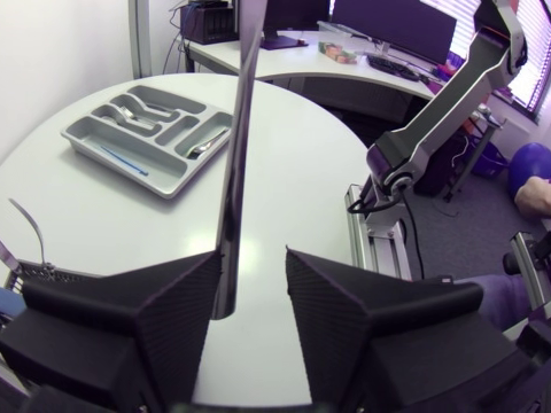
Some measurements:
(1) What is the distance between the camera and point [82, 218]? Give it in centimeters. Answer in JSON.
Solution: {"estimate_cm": 37.0}
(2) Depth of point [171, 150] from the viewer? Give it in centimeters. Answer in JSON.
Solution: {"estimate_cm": 46.1}
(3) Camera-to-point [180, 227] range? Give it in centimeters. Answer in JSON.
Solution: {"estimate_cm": 40.1}
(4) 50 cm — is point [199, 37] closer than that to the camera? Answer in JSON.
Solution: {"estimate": false}
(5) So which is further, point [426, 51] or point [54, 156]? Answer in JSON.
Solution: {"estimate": "point [426, 51]"}
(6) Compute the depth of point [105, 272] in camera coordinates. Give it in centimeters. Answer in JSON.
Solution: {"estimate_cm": 32.2}
